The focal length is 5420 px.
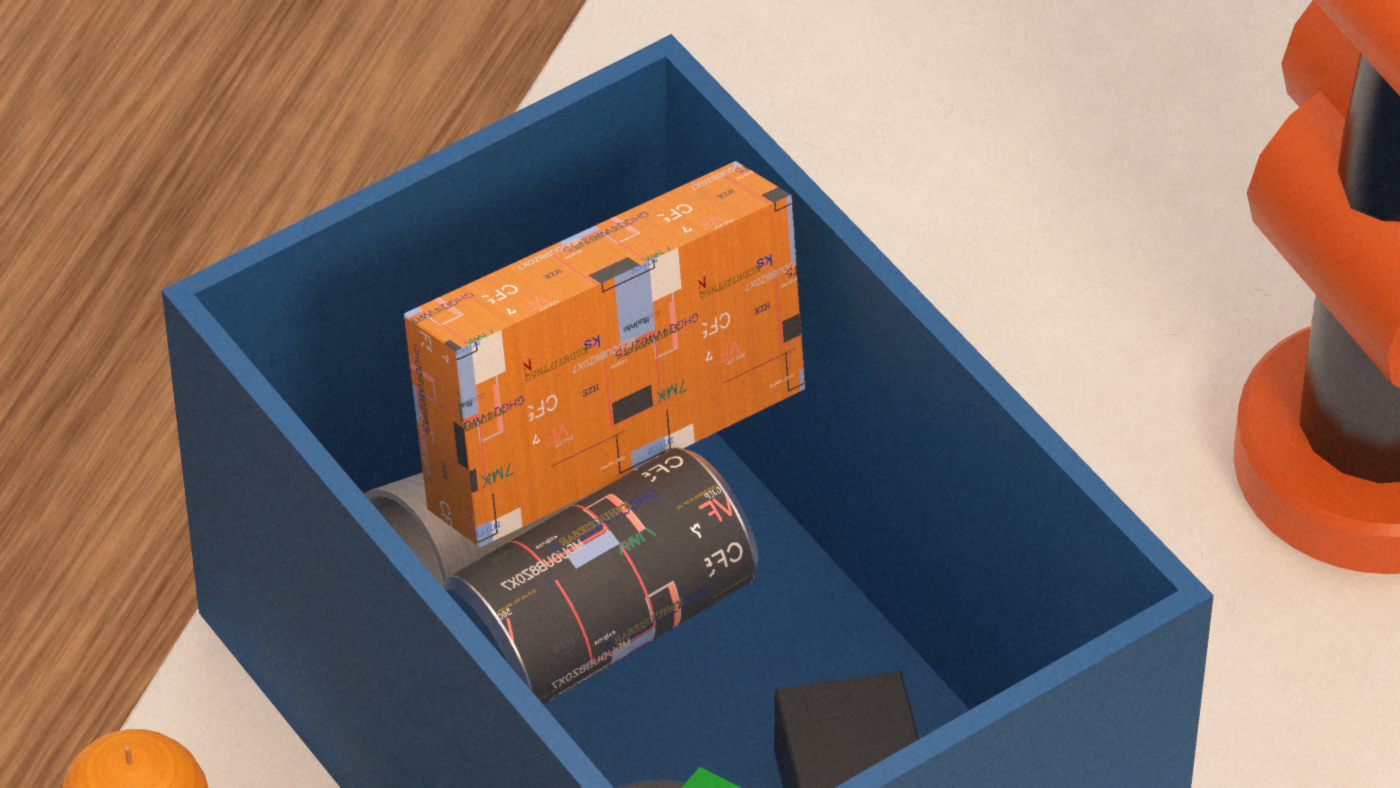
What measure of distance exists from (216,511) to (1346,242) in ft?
1.644

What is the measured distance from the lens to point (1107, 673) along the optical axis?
2.154m

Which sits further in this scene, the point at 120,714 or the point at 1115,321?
the point at 120,714

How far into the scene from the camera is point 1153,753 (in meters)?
2.223

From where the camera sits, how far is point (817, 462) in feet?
7.932

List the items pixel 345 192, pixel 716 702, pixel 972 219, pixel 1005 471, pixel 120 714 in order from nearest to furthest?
pixel 1005 471 → pixel 716 702 → pixel 972 219 → pixel 120 714 → pixel 345 192

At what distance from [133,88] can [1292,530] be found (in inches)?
52.97

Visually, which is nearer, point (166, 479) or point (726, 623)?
point (726, 623)

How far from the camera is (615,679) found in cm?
241.0

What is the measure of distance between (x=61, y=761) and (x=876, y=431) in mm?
1026

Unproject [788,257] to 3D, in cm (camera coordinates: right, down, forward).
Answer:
(3.7, -5.8, 229.3)

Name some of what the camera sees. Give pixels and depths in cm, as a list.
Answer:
- can [610, 572]: 224.5 cm

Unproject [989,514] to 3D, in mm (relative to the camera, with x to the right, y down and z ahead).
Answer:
(122, 51, 2287)

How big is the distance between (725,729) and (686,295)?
0.750ft

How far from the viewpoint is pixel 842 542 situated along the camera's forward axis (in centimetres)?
243.5

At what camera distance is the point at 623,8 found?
2682 millimetres

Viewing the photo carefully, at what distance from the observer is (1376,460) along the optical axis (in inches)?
95.66

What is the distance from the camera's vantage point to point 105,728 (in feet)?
10.689
